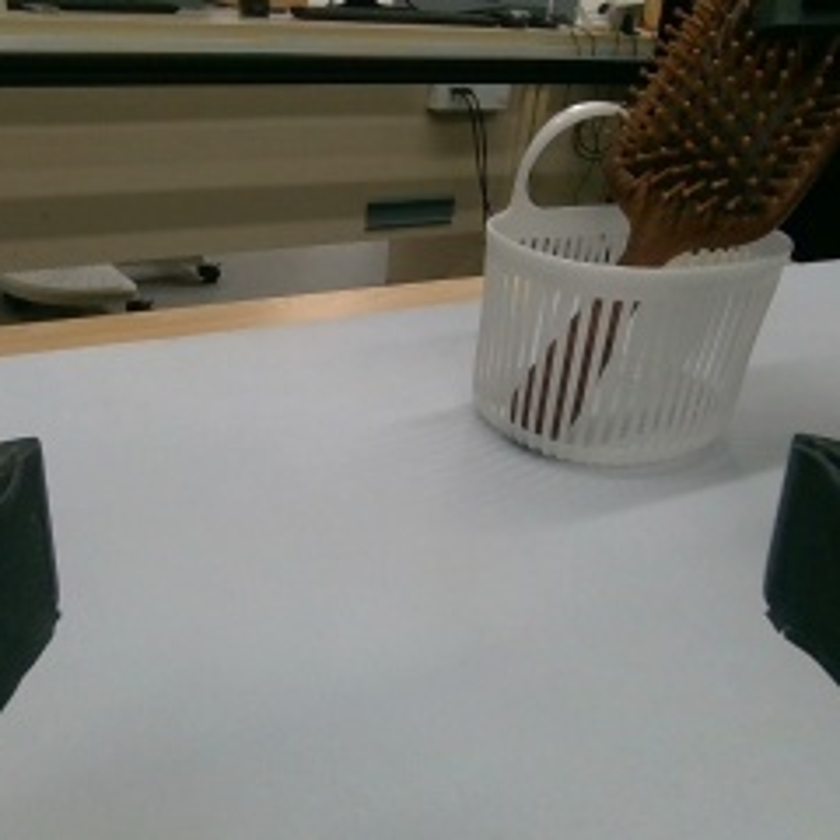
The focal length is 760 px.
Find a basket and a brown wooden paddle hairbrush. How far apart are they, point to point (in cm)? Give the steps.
Basket: pixel (617, 344), depth ≈ 30.5 cm
Brown wooden paddle hairbrush: pixel (750, 99), depth ≈ 29.9 cm
Gap in the image plane ≈ 11.0 cm
Depth gap = 30.5 − 29.9 = 0.6 cm
Distance = √(gap in the image plane² + depth gap²) = √(11.0² + 0.6²) = 11.0 cm
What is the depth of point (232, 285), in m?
2.172
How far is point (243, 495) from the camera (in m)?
0.310
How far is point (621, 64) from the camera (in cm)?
137.4
